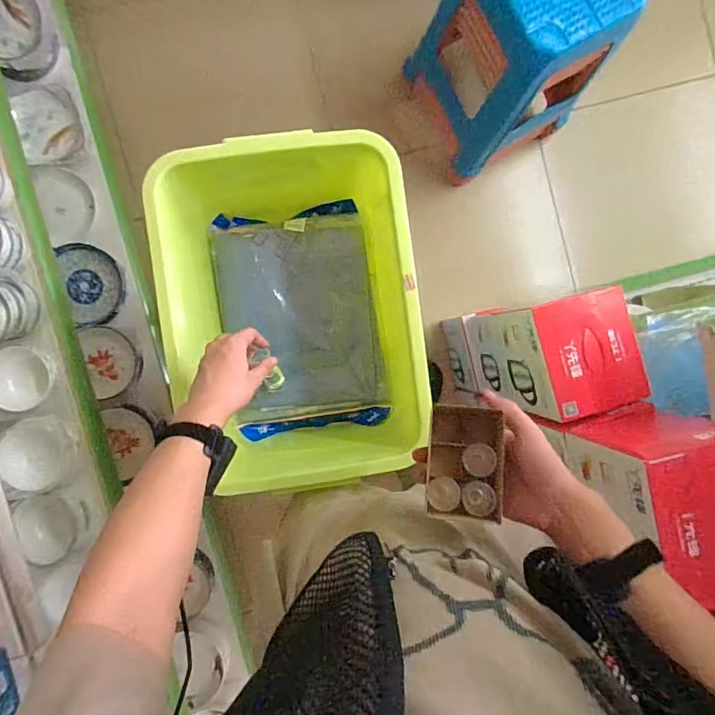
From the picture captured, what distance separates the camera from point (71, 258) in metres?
1.214

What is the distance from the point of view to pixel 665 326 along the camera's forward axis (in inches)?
36.40

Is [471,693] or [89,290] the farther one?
[89,290]

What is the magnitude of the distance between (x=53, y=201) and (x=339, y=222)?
31.24 inches

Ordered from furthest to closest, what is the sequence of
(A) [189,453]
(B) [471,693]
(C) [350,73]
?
(C) [350,73] > (A) [189,453] > (B) [471,693]

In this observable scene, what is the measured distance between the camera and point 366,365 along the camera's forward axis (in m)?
0.941

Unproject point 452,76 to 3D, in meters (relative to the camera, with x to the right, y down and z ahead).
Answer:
(0.233, -0.687, 1.176)

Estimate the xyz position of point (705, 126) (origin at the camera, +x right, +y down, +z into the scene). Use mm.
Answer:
(1217, -807, 1684)

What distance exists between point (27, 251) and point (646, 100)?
2219 millimetres

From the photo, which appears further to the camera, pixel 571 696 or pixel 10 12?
pixel 10 12

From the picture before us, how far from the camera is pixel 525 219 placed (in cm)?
153.6

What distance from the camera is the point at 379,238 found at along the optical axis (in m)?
0.914

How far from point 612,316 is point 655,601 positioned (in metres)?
0.543

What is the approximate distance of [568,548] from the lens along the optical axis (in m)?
0.457

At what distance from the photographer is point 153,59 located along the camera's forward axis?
1.556 m

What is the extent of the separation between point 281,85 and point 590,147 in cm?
155.3

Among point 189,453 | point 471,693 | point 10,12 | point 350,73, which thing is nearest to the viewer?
point 471,693

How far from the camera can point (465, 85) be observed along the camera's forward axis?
115.8cm

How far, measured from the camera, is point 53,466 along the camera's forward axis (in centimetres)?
84.3

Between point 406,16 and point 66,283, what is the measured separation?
1304 millimetres

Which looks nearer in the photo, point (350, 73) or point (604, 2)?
point (604, 2)

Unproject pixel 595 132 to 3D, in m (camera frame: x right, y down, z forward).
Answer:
(1.119, -1.058, 2.267)

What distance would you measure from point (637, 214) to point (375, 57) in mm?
1409
